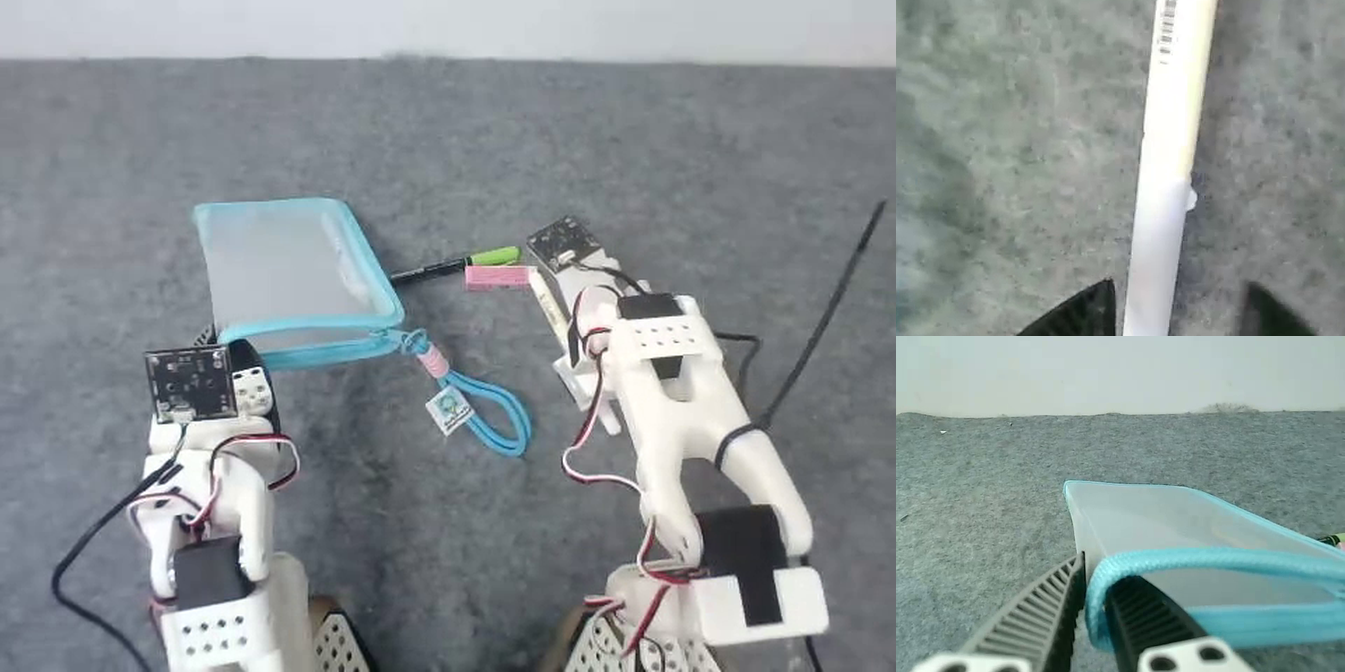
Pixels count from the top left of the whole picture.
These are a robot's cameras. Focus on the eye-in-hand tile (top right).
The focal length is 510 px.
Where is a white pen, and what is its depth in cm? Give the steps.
Location: (1155, 209)
Edge pixels: (1138, 173), (1192, 179)
Span in the image = √((1192 − 1138)² + (179 − 173)²) = 54 px
Real span ≈ 1.3 cm
Distance = focal length × real span / span in the image = 510 × 1.3 / 54 = 12.3 cm
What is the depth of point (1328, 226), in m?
0.143
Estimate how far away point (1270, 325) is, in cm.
11.5
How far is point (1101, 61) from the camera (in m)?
0.127
